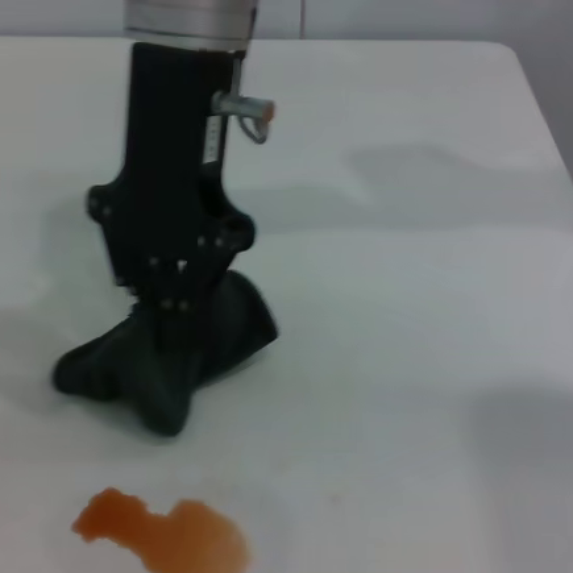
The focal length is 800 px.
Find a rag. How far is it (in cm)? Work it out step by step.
Location: (169, 348)
Edges: (116, 399), (243, 276)
Size in pixels = √((243 - 116)² + (399 - 276)²) = 177 px
Physical size ≈ 9.7 cm
Distance = focal length · physical size / size in pixels = 800 · 9.7 / 177 = 43.8 cm
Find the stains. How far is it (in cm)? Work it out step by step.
Location: (169, 535)
Edges: (95, 496), (243, 572)
Size in pixels = √((243 - 95)² + (572 - 496)²) = 166 px
Physical size ≈ 7.8 cm
Distance = focal length · physical size / size in pixels = 800 · 7.8 / 166 = 37.6 cm
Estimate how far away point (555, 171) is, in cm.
60.9
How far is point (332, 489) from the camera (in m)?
0.378
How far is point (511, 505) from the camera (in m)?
0.369
